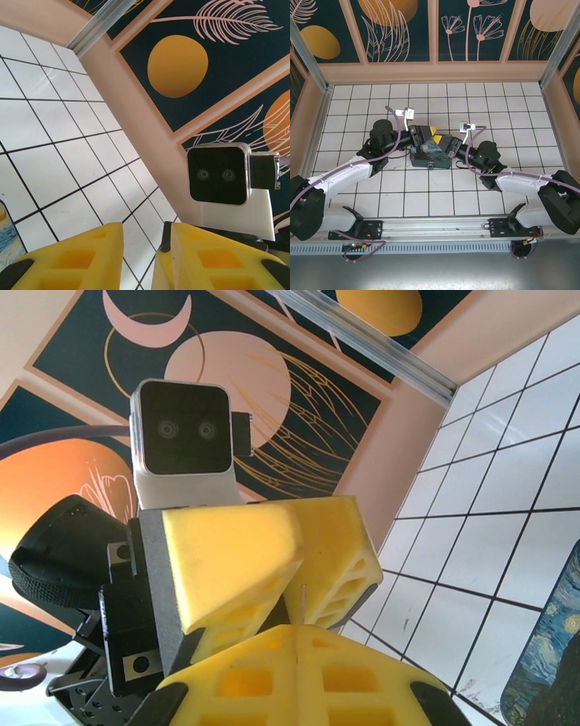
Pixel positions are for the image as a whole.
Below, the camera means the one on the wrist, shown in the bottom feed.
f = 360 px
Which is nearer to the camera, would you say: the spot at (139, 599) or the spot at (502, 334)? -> The spot at (139, 599).
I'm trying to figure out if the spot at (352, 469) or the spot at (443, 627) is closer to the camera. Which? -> The spot at (443, 627).
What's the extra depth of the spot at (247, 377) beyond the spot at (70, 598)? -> 0.520 m.
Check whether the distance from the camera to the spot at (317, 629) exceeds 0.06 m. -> Yes.
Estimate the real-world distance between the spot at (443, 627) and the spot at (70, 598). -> 0.370 m.
